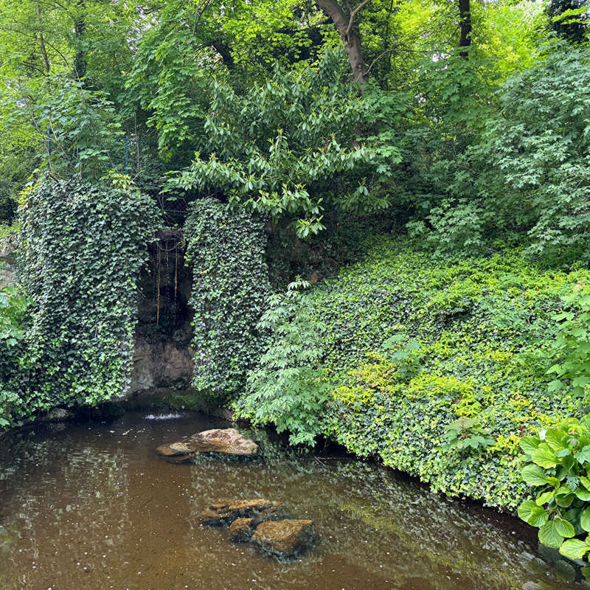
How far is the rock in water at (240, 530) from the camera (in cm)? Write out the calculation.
Edge pixels: (228, 529), (254, 529)
True size ≈ 27.3 cm
Size in the image = 254 − 228 = 26 px
Focal length ≈ 420 px
Depth = focal length × true size / size in the image = 420 × 27.3 / 26 = 441.0 cm
